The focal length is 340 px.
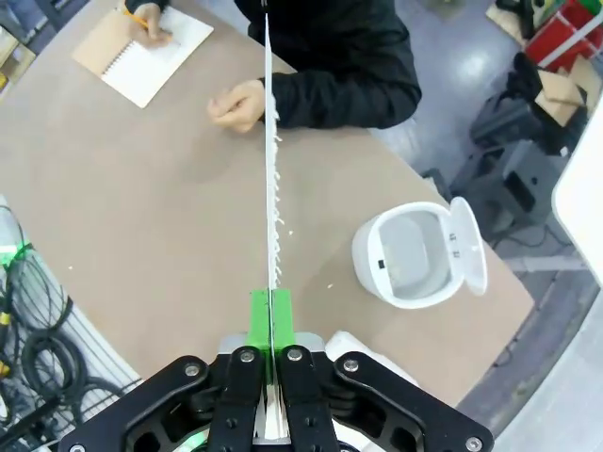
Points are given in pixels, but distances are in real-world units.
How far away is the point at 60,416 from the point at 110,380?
21.7cm

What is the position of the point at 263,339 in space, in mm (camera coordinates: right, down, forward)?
(-14, 38, 120)

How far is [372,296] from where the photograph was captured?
21.63 inches

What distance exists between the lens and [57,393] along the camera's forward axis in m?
0.64

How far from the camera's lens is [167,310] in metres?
0.55

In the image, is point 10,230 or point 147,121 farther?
point 10,230

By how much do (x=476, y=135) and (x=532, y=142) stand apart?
0.40 m

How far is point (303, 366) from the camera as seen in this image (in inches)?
3.97

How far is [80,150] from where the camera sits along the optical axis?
0.56 meters

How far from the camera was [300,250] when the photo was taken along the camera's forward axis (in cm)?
55.3

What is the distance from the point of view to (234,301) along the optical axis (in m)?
0.55

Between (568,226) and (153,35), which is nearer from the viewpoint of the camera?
(153,35)

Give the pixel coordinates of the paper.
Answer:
(271, 169)

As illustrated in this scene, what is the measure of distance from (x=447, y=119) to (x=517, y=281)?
117.9 cm

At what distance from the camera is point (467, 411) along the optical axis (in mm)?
1385

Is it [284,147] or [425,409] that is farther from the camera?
[284,147]

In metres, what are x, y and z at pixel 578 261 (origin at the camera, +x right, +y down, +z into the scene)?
(0.783, 0.076, 0.744)

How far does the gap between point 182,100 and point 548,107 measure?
125.1cm
